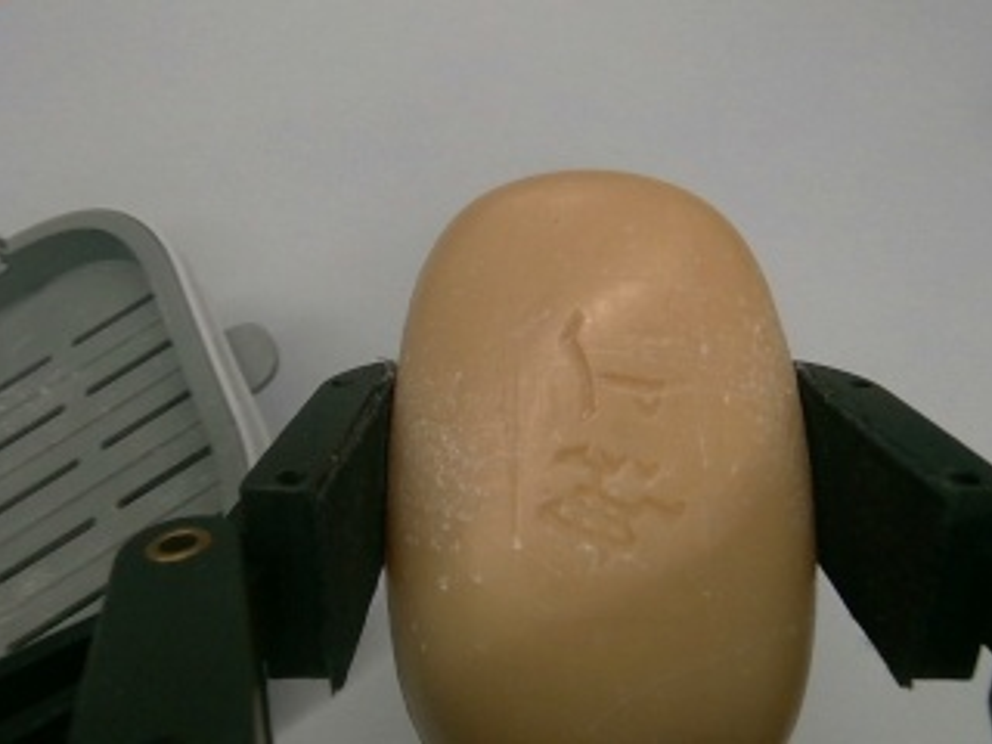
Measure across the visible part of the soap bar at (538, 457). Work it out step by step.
True size ≈ 5.1 cm
Endpoints: (392, 457), (804, 457)
Size in the image = 804 − 392 = 412 px
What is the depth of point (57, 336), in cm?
17.2
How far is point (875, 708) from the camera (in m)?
0.165
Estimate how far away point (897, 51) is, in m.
0.302
